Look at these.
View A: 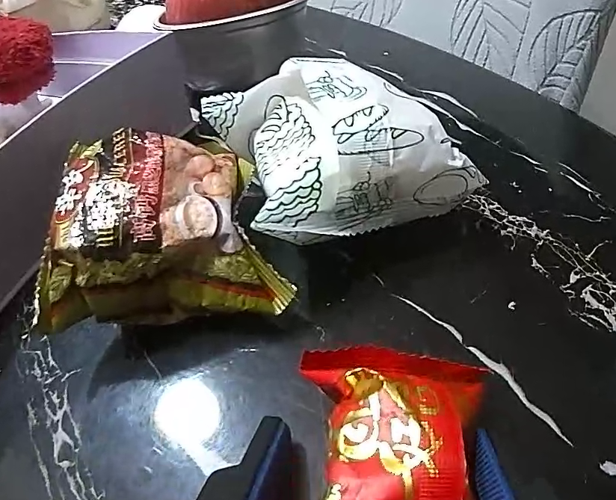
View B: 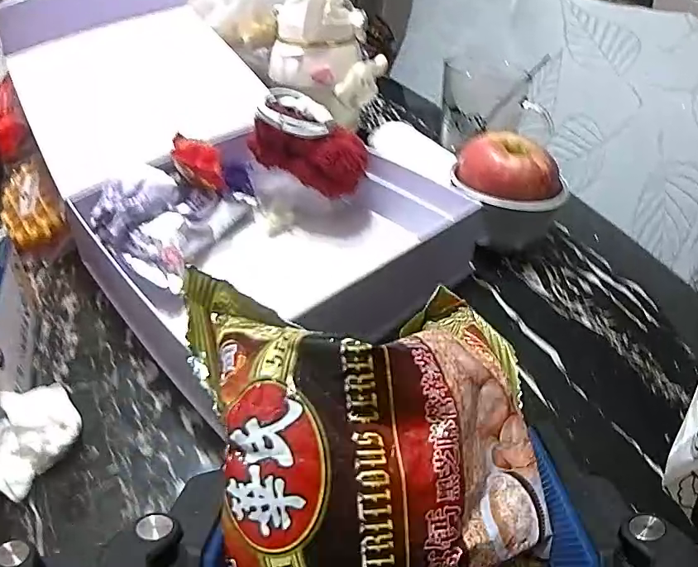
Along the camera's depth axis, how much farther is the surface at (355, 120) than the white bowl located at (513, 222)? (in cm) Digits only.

15.9

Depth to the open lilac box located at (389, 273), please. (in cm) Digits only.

29.3

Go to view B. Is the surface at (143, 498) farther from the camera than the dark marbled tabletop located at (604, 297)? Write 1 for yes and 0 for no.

0

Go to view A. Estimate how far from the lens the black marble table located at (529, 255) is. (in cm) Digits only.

16.1

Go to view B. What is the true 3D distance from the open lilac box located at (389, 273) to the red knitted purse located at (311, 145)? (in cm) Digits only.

13.1

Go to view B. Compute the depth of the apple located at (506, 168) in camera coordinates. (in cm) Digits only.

34.5

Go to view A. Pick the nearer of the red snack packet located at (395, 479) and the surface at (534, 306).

red snack packet located at (395, 479)

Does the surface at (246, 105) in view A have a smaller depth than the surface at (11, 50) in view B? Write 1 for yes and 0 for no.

1

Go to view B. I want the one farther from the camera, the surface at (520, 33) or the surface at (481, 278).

surface at (520, 33)

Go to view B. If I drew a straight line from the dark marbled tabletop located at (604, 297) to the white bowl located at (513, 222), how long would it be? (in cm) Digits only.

9.2

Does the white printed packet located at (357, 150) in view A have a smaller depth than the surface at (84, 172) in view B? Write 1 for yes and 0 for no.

1

